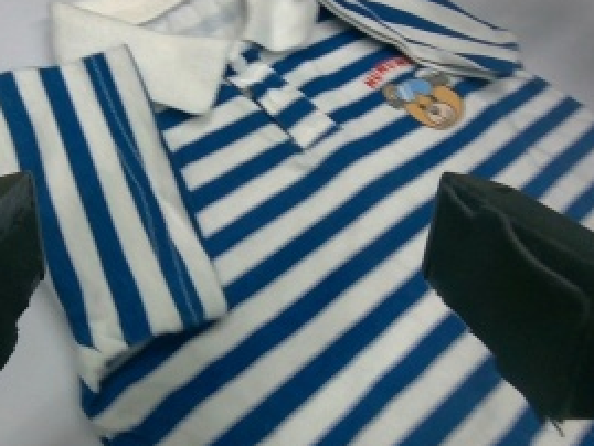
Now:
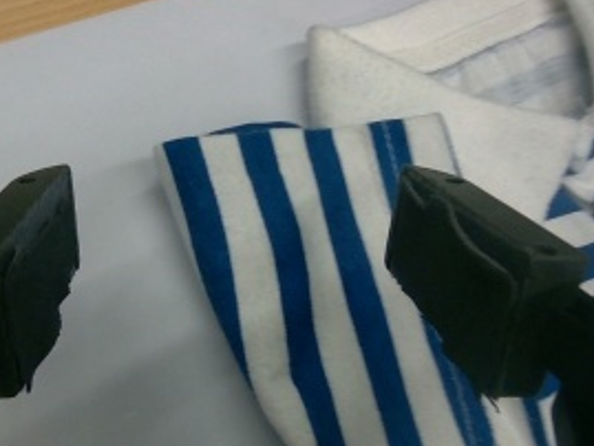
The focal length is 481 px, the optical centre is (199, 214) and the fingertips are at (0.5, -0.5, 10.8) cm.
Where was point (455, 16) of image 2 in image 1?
out of view
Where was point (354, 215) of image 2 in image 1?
[80, 126]
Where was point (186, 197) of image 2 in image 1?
out of view
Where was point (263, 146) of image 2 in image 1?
[8, 82]
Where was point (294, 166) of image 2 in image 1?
[31, 93]
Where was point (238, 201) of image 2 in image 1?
out of view
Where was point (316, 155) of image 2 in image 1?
[50, 86]
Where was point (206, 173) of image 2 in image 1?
out of view
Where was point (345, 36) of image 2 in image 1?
[72, 5]
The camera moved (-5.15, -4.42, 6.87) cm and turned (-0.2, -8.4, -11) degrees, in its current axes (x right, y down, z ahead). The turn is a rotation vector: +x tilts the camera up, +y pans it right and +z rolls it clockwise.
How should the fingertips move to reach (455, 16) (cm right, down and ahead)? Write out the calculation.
Same point in image 1: out of view, so can't triangulate
Depth by eye ≈ 16.5 cm
Right of the camera ≈ 8.9 cm
Down from the camera ≈ -6.9 cm
Offset = (right, down, depth) - fingertips = (8.9, -6.9, 16.5) - (0.5, -0.5, 10.8) = (8.4, -6.4, 5.7) cm
Between the fingers? no
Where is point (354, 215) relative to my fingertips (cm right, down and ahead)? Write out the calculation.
Same point in image 1: (80, 126)
Lens distortion: small
Corrected for the turn = (80, 126) rotated by (0.2, 8.4, 11) degrees = (171, 112)
Shift in x = 171 - 354 = -183 px
Pixels from centre = 171 - 199 = -28 px
Depth = (focal length · move right - pixels from centre · move ahead) / shift = (481 · (-5.15) - (-28) · 6.87) / (-183) = (-2477.15 - (-192.36)) / (-183) = -2284.79 / (-183) = 12.5 cm
Right of the camera = (x - centre x) · depth / focal length = (354 - 199) · 12.5 / 481 = 4.0 cm
Down from the camera = (y - centre y) · depth / focal length = (215 - 214) · 12.5 / 481 = 0.0 cm
Offset = (right, down, depth) - fingertips = (4.0, 0.0, 12.5) - (0.5, -0.5, 10.8) = (3.5, 0.5, 1.7) cm
Between the fingers? no
